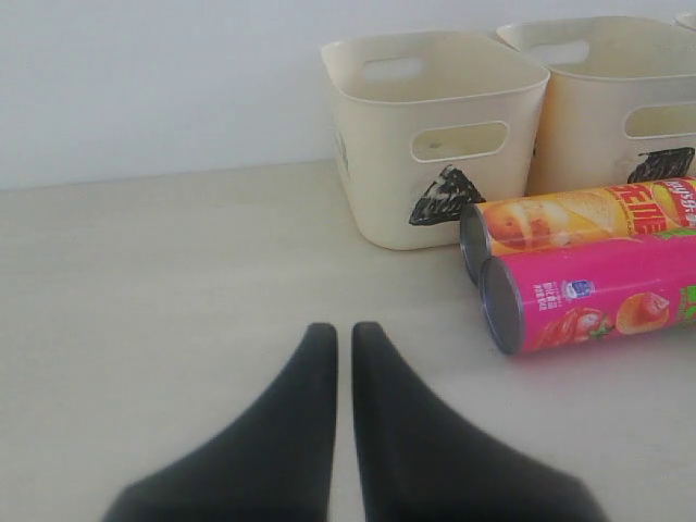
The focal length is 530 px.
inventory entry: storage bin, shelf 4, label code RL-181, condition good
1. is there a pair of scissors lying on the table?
no, there aren't any scissors in view.
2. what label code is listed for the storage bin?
RL-181
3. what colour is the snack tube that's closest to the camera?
it's bright pink.
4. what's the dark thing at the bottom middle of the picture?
it's the two fingers of a gripper.
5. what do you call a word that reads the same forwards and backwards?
a palindrome
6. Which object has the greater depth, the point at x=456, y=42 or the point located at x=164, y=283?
the point at x=456, y=42
